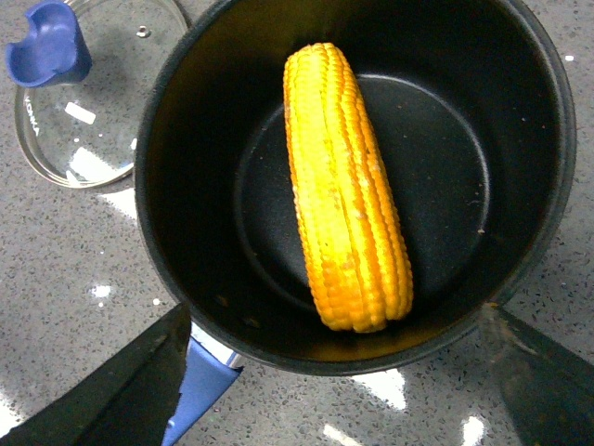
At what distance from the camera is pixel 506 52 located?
149 millimetres

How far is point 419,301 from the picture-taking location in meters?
0.20

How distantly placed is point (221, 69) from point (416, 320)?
0.16 metres

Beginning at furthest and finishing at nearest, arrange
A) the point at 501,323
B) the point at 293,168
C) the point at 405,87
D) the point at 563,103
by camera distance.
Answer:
the point at 405,87, the point at 293,168, the point at 563,103, the point at 501,323

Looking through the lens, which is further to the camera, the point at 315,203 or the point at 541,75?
the point at 315,203

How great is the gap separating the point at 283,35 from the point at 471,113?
109mm

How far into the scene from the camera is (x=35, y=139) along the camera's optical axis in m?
0.30

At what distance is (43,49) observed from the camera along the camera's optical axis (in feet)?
0.81

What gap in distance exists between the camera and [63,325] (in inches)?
10.54

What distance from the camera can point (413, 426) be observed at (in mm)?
198

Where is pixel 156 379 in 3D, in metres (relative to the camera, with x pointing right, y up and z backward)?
(-0.031, -0.033, -0.081)

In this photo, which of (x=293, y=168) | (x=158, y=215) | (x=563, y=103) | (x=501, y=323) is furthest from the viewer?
(x=293, y=168)

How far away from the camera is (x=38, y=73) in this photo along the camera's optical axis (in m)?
0.24

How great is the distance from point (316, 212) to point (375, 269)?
39 millimetres

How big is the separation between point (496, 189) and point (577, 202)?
42 millimetres

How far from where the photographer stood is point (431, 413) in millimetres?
196

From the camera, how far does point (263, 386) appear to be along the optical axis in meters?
0.22

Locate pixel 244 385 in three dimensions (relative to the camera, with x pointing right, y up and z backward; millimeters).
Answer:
(-33, -97, -227)

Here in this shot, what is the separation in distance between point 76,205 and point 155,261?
16.8cm

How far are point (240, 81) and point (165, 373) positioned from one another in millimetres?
169

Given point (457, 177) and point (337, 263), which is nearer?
point (337, 263)

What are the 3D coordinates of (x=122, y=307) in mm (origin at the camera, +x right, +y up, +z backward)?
(-121, -55, -254)

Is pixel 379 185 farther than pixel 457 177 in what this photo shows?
No
